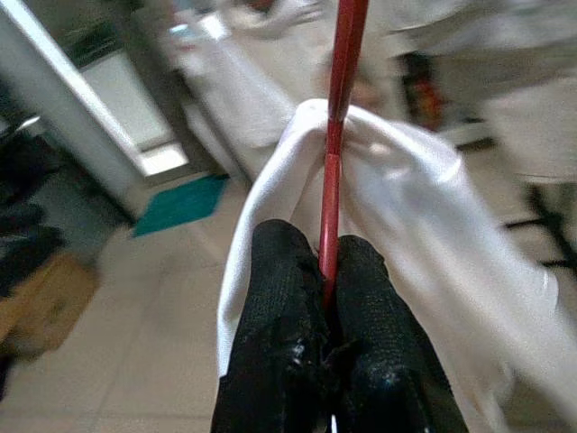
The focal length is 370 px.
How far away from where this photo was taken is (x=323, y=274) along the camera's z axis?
0.077m

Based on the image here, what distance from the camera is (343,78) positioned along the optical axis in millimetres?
80

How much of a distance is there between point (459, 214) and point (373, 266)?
0.077 m

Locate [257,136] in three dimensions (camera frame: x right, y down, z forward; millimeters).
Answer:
(-53, -128, 616)

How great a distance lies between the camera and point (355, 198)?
0.127 m

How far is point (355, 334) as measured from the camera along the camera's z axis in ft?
0.200

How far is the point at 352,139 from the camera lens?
115 mm

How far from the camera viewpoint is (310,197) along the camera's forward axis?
0.116 m

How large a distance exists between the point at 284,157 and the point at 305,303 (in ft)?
0.198

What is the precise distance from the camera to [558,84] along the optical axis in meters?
0.544

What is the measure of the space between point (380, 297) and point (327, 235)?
22 mm

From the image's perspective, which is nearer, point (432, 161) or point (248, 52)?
point (432, 161)

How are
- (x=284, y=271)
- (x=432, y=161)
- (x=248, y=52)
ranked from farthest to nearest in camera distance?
(x=248, y=52) → (x=432, y=161) → (x=284, y=271)

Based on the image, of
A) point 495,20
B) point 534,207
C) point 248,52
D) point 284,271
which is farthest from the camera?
point 534,207

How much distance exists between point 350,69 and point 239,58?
23.62 inches

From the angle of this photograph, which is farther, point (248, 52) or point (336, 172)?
point (248, 52)

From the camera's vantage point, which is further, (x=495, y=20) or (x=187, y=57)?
(x=187, y=57)

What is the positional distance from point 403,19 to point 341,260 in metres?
0.553

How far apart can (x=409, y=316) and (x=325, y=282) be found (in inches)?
0.72

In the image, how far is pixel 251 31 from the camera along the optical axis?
1.956 ft

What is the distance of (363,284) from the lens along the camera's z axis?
7.0 cm

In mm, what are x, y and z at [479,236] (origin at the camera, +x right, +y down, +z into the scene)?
(76, 10, 145)

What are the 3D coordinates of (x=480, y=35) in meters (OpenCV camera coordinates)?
(0.275, -0.252, 0.517)
